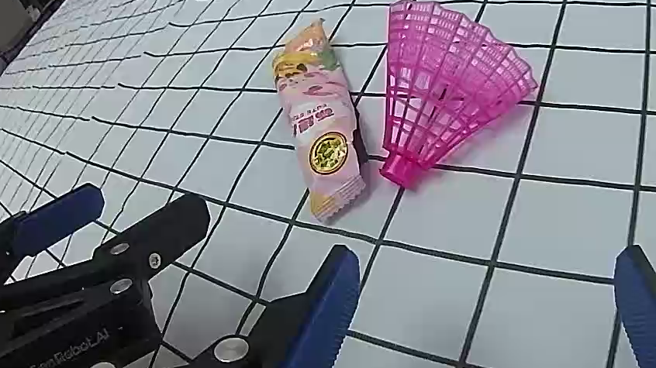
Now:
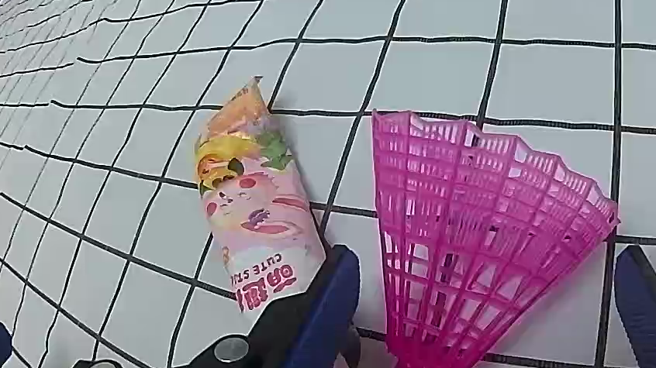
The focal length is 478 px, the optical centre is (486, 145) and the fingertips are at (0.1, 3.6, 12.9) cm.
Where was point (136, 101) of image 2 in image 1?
[222, 46]
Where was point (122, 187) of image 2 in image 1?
[208, 98]
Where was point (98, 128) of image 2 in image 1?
[188, 66]
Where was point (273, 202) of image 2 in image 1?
[324, 83]
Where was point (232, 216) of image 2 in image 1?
[297, 88]
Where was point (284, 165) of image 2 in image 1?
[334, 68]
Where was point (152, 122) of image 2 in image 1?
[236, 58]
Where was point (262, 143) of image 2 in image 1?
[321, 57]
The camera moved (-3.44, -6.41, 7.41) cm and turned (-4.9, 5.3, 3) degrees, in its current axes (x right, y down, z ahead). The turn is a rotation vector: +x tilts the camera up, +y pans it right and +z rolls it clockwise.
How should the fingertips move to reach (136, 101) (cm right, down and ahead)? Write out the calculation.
In image 1: (222, 46)
Lens distortion: too large to triangulate
Estimated depth ~ 21.2 cm
Right of the camera ~ -19.5 cm
Down from the camera ~ -2.5 cm
From the fingertips = (right, down, depth) - fingertips = (-19.5, -2.5, 21.2) - (0.1, 3.6, 12.9) = (-19.6, -6.1, 8.3) cm
Between the fingers? no
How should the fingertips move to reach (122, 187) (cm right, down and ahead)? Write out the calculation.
In image 1: (208, 98)
Lens distortion: too large to triangulate
Estimated depth ~ 17.9 cm
Right of the camera ~ -17.4 cm
Down from the camera ~ 2.0 cm
From the fingertips = (right, down, depth) - fingertips = (-17.4, 2.0, 17.9) - (0.1, 3.6, 12.9) = (-17.5, -1.6, 5.0) cm
Between the fingers? no
